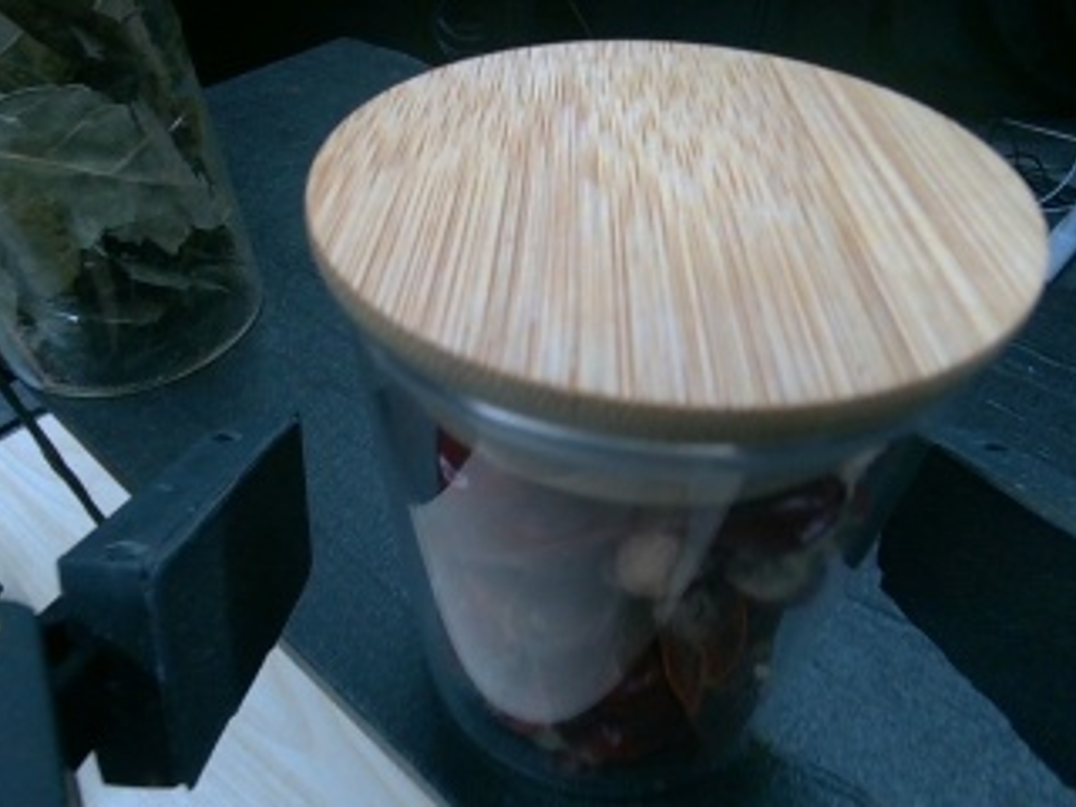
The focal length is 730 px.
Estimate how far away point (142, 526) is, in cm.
6.7
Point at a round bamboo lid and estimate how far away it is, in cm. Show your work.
Pixel: (674, 243)
Opposite edges: (312, 219), (1044, 265)
Size in the image = √((1044 - 312)² + (265 - 219)²) = 733 px
True size ≈ 6.1 cm
Distance from the camera = focal length · true size / size in the image = 730 · 6.1 / 733 = 6.1 cm
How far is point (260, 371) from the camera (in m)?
0.179
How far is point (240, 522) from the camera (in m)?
0.075
